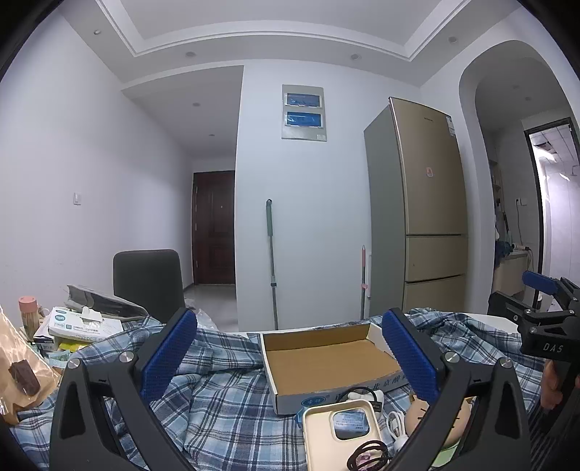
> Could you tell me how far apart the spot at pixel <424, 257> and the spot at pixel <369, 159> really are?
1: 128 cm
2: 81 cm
2: 81 cm
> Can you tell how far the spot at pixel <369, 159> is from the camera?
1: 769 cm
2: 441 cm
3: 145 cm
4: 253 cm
3: 145 cm
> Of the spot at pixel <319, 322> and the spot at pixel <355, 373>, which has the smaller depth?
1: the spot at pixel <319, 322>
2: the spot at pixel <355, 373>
2: the spot at pixel <355, 373>
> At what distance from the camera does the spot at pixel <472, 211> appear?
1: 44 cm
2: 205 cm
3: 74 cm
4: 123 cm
4: 123 cm
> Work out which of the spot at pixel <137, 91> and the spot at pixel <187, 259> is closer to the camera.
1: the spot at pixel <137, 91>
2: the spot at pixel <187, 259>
1: the spot at pixel <137, 91>
